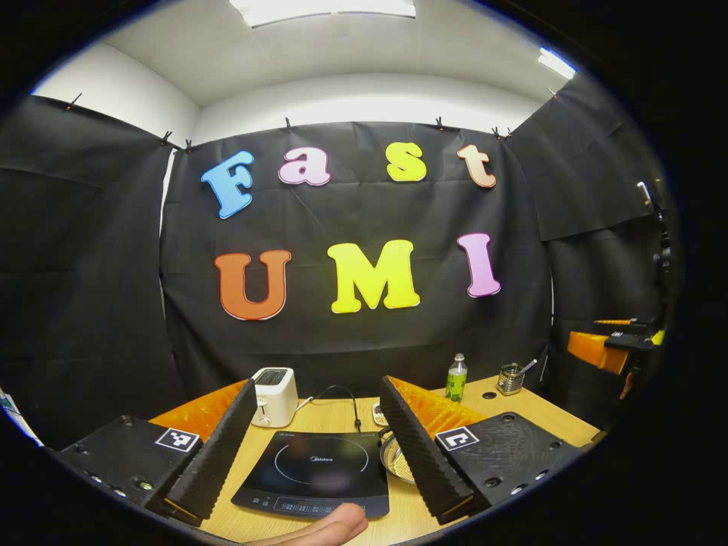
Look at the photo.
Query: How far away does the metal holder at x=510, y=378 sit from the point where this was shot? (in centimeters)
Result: 59.8
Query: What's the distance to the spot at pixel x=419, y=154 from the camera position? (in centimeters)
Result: 100.1
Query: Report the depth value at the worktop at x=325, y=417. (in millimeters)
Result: 612
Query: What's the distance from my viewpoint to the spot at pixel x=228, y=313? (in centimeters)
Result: 81.7
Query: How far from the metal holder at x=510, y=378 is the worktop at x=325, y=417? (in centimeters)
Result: 59.8
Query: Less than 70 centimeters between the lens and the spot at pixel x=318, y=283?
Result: No.
